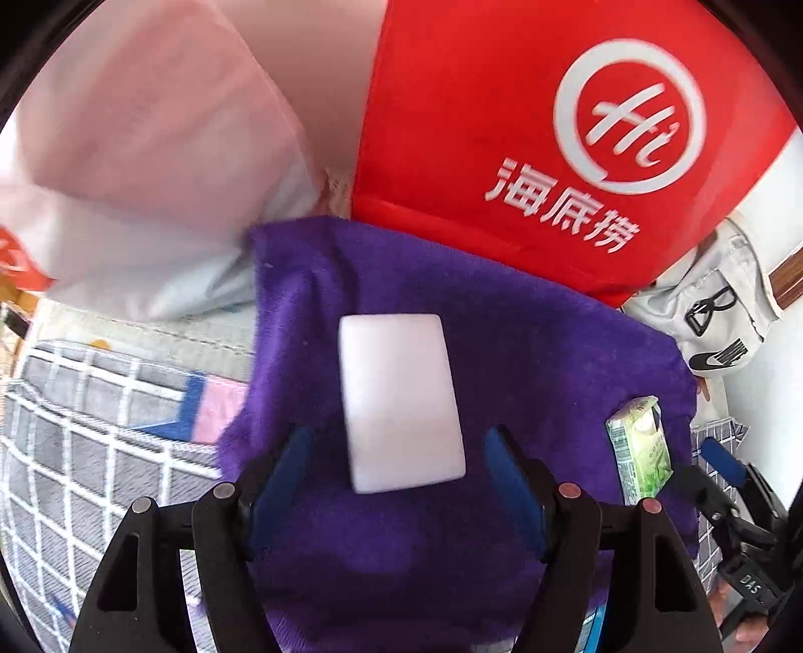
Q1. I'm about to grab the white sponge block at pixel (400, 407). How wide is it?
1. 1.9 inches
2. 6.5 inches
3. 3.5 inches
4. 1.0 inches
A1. 1

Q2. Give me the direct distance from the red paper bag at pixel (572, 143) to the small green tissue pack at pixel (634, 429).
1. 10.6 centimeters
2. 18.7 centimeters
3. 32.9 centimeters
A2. 2

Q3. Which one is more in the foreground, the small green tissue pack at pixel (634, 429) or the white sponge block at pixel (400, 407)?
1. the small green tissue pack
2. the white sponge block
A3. 2

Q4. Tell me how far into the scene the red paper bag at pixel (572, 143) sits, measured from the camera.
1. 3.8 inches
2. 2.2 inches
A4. 1

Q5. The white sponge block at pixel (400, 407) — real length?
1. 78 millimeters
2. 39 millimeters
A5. 1

